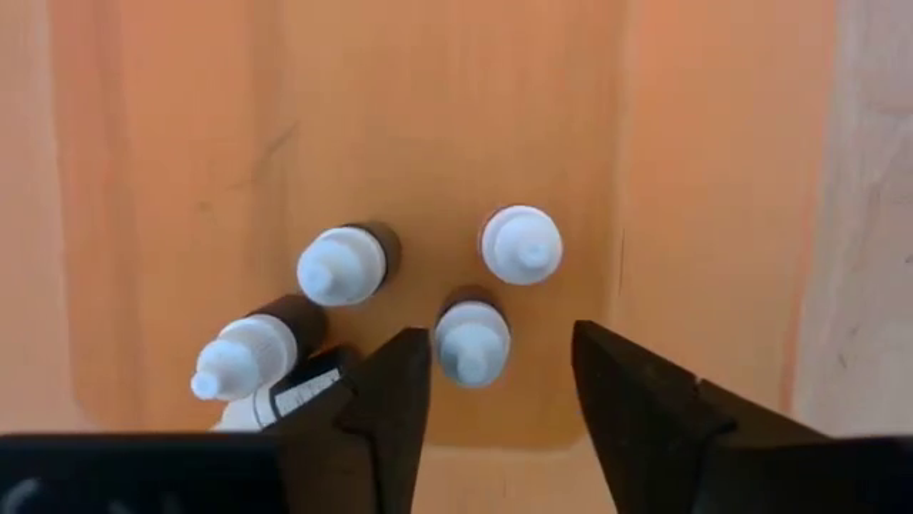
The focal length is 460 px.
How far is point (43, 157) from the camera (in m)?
0.13
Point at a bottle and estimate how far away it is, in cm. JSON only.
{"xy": [258, 347], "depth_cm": 10.5}
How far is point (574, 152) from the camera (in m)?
0.13
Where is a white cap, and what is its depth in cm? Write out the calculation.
Location: (521, 236)
Edge pixels: (493, 217), (550, 273)
Span in pixels = sqrt((550 - 493)**2 + (273 - 217)**2) = 80 px
Physical span ~ 1.8 cm
Distance from the camera = focal length * physical span / span in pixels = 460 * 1.8 / 80 = 10.3 cm
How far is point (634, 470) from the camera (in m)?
0.08
